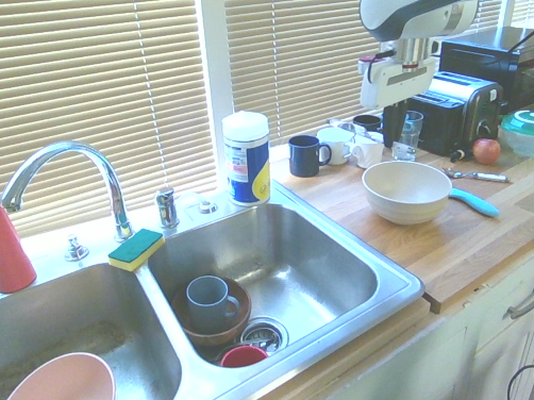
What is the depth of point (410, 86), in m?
0.786
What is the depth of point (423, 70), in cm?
80.6
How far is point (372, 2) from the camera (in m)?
0.604
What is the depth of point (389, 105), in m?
0.782
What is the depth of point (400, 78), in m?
0.762
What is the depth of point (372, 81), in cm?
71.4
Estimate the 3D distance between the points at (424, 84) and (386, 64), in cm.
14.0
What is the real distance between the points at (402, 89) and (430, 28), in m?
0.169
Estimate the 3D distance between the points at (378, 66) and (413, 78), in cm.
11.0
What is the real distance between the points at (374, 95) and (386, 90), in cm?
3.4
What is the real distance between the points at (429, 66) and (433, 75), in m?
0.025
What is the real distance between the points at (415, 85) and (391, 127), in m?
0.089
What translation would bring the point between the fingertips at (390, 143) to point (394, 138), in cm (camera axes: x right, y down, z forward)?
0.1, -0.8, -1.8
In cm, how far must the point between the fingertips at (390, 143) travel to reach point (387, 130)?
3.5
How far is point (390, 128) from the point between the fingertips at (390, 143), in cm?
4.2
